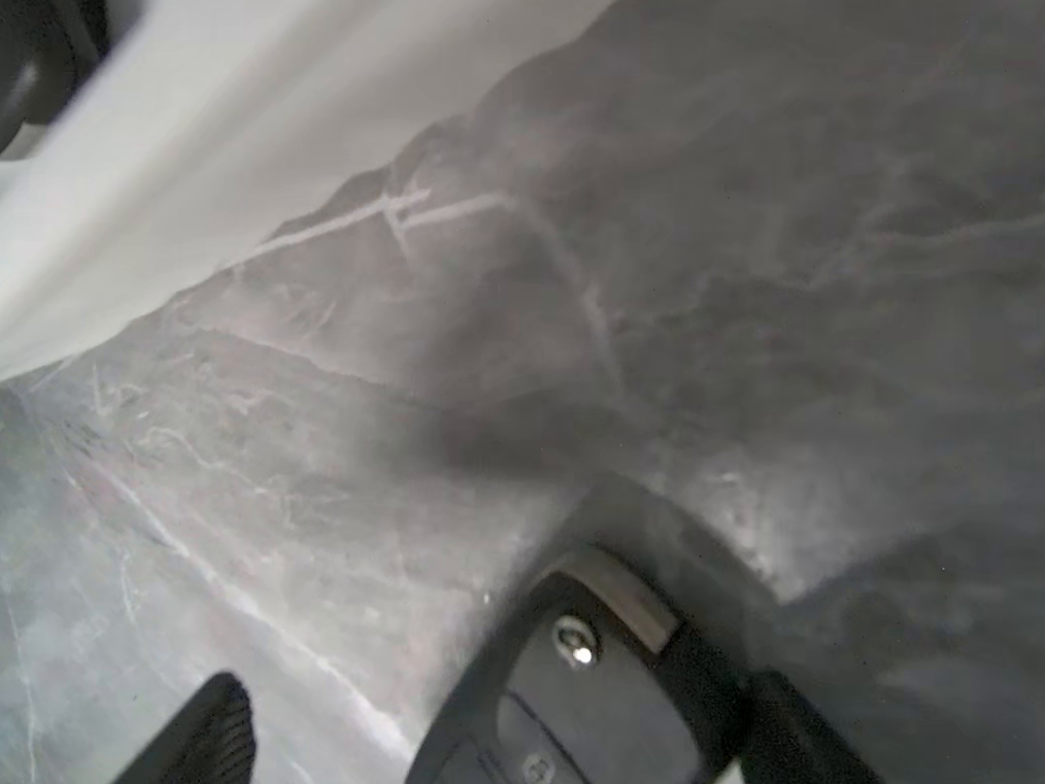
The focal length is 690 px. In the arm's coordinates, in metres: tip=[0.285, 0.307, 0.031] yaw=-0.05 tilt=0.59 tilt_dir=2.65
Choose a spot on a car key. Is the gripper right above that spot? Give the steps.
Car key: at (569, 751)
Where the gripper would land: (486, 697)
Offset right in the picture ≈ 0.012 m
Offset up in the picture ≈ -0.003 m
Picture right, in the arm's axes = (cos(yaw), sin(yaw)) = (cos(-0.05), sin(-0.05)) = (0.999, -0.050)
Picture up, in the arm's axes = (-sin(yaw), cos(yaw)) = (0.050, 0.999)
Move = offset right × picture right + offset up × picture up = 0.012 × (0.999, -0.050) + (-0.003) × (0.050, 0.999) = (0.012, -0.004) m
New position = tip + move = (0.285, 0.307) + (0.012, -0.004) = (0.297, 0.303) m
Length of the move = √(0.012² + (-0.004)²) = 0.013 m
Lined up (within 0.02 m)? 0.013 < 0.02, so yes
